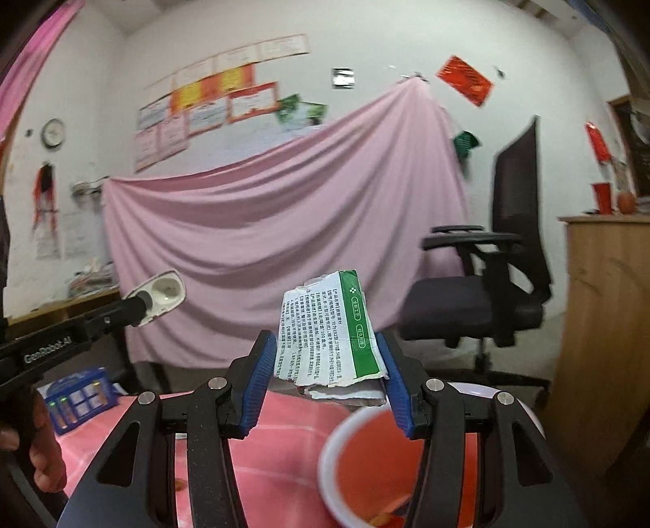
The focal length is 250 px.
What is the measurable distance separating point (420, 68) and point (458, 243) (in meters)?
1.234

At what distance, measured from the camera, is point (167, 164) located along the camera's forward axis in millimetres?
1064

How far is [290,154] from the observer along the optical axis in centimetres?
101.1

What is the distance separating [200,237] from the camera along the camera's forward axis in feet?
3.429

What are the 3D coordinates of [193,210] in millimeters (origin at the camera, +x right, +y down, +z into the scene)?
(-599, -282, 1029)

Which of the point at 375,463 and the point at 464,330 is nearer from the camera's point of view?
the point at 375,463

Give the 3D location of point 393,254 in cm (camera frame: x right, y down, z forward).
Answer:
(29.8, -7.2, 103.6)

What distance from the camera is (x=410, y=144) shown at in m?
0.988

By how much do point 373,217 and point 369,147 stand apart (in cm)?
32.2

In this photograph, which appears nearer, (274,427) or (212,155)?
(274,427)

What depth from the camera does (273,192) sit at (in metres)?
1.022

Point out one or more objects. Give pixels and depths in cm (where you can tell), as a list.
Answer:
- red bucket [389,466]
- torn green-and-white carton [329,337]: 11.4 cm
- round clock [54,132]

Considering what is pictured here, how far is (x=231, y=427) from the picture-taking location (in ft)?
0.200

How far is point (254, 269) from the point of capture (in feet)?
3.423

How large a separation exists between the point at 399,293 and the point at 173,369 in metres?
1.285

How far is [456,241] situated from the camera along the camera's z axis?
42.9 cm

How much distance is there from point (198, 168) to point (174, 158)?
184 millimetres

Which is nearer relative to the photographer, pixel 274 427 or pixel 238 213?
pixel 274 427
